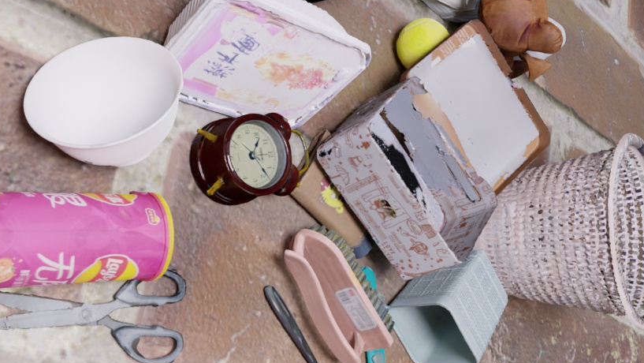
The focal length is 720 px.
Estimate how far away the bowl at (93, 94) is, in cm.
56.8
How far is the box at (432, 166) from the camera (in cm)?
79.2
